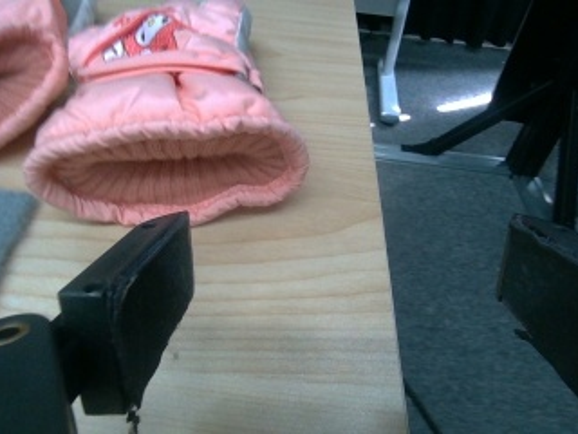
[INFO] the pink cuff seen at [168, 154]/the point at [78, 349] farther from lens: the pink cuff seen at [168, 154]
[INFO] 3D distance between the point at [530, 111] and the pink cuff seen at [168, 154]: 1.264 m
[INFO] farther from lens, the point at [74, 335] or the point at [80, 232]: the point at [80, 232]
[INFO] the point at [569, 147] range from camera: 1.016 m
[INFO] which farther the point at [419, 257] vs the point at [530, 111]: the point at [530, 111]
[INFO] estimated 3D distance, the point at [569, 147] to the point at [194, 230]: 1.182 m
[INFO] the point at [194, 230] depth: 0.163 m
